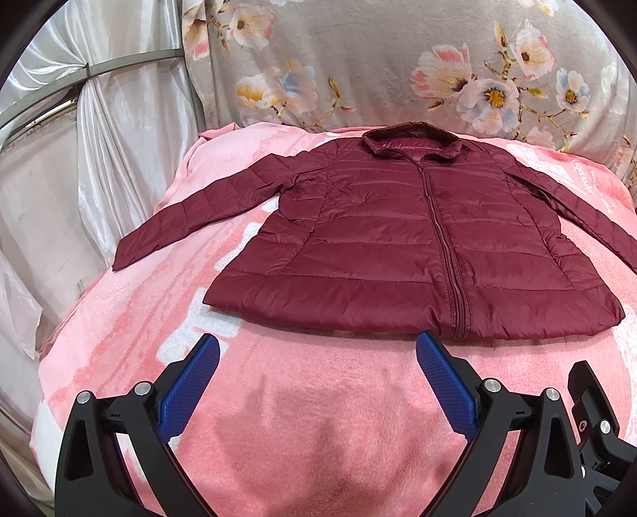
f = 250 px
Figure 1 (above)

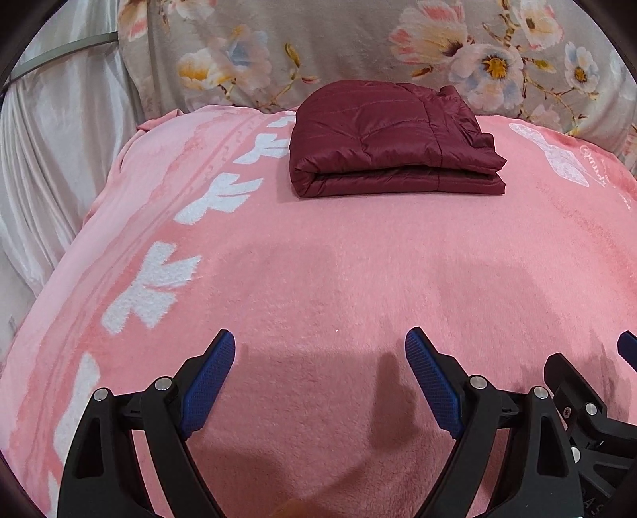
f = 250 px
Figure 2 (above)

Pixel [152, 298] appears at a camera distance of 7.1 inches.
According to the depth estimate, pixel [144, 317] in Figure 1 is 10.9 inches from the camera.
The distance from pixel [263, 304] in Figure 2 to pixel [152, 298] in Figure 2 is 4.3 inches.
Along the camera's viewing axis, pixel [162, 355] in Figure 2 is 5.6 inches out.
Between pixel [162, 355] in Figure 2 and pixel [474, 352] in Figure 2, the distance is 8.1 inches.
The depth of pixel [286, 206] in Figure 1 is 15.5 inches.
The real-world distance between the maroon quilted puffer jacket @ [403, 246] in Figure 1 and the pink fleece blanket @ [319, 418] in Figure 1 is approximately 7.8 inches.
